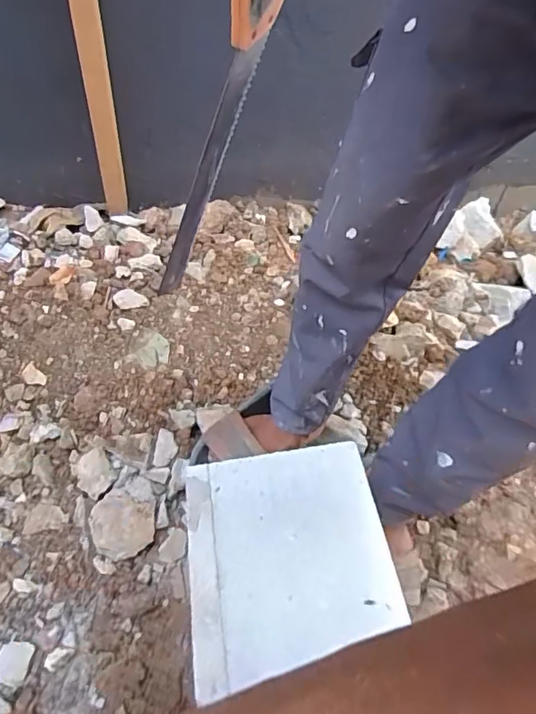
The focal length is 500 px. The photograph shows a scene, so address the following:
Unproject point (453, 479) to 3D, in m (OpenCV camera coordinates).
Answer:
(0.218, 0.142, 0.651)

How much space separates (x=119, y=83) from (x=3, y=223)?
0.417 meters

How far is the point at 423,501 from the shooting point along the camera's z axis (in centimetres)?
70.9

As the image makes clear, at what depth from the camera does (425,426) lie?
665 mm

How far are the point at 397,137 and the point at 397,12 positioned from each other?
112 mm

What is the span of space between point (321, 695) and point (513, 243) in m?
1.413

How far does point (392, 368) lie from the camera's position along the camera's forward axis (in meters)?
1.015

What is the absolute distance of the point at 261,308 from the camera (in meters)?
1.045

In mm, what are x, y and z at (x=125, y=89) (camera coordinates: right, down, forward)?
(-301, -566, 982)

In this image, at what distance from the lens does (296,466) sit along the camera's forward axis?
588 millimetres

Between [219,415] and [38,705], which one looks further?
[219,415]

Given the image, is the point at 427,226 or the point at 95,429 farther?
the point at 95,429

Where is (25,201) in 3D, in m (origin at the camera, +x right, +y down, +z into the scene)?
(-0.598, -0.382, 1.150)

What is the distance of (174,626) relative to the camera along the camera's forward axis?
0.762 metres

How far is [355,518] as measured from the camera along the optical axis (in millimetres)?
548

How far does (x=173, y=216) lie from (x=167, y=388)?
18.63 inches

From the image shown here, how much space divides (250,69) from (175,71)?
18.27 inches

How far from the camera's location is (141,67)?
956mm

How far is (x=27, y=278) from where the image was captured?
100.2cm

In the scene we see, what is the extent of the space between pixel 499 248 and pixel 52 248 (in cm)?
111.4

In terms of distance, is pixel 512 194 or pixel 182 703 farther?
pixel 512 194

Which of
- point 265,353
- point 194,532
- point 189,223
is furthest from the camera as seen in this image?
point 265,353

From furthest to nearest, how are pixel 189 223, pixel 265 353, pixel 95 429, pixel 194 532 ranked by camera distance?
pixel 265 353 > pixel 95 429 > pixel 189 223 > pixel 194 532
